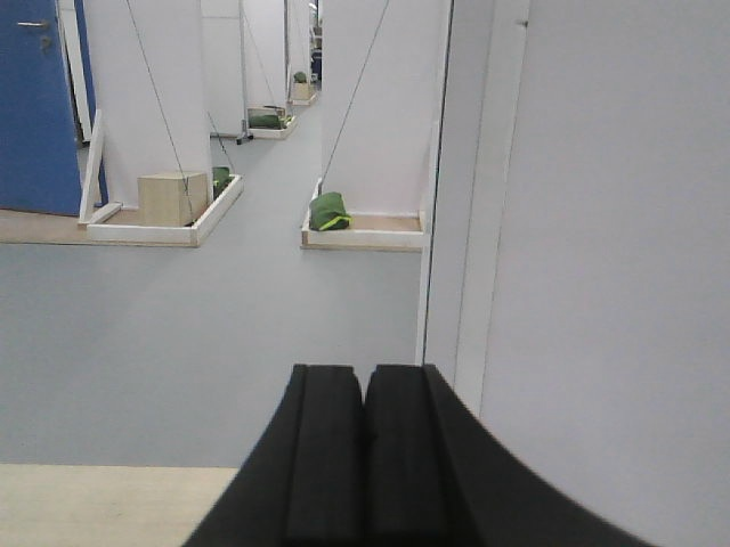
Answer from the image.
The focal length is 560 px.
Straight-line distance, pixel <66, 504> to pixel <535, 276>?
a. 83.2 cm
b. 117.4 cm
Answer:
b
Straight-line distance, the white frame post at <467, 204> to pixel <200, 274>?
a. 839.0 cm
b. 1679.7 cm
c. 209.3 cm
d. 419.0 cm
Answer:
c
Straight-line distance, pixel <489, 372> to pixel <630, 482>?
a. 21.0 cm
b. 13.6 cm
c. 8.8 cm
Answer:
a
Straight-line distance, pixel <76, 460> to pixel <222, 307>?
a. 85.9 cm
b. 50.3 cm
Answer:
a
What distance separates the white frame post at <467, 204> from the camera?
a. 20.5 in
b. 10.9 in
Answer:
a
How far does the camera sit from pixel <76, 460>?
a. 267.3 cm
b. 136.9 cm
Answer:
b
